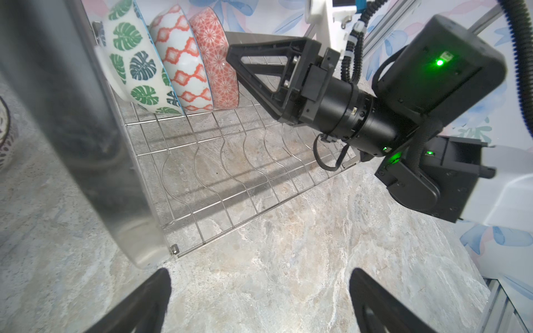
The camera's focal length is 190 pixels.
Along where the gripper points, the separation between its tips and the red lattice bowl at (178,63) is sixteen centimetres.
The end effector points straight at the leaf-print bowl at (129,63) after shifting twelve centimetres left and nine centimetres up.
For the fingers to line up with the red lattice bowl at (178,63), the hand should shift eight centimetres left.
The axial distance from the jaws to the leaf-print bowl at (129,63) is fourteen centimetres.
